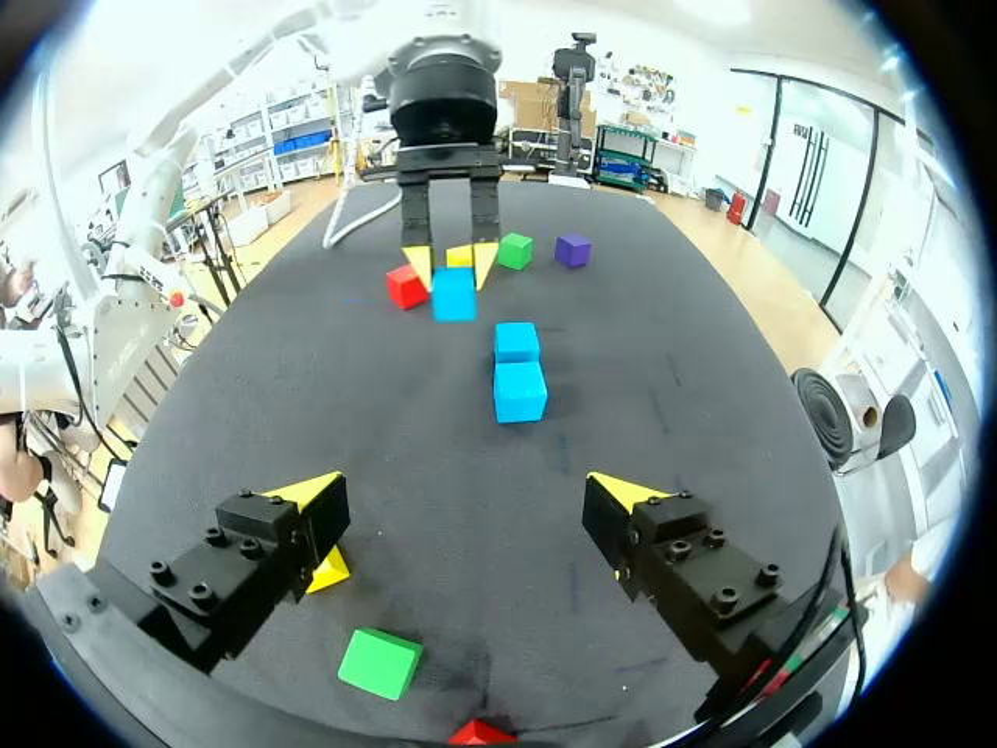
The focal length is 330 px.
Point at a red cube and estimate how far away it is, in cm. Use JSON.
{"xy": [407, 289], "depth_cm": 29.9}
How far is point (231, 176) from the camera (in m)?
2.766
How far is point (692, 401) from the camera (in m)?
0.235
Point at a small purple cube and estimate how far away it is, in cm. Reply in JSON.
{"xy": [572, 250], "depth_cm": 35.6}
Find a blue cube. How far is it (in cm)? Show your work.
Position in the image: (521, 388)
Endpoints: (518, 364), (521, 421)
Size in pixels = √((521 - 518)² + (421 - 364)²) = 57 px
Actual size ≈ 3.9 cm
Distance = focal length × actual size / size in pixels = 330 × 3.9 / 57 = 22.6 cm
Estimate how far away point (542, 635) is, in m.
0.126
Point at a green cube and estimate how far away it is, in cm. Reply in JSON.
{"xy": [517, 248], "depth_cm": 34.8}
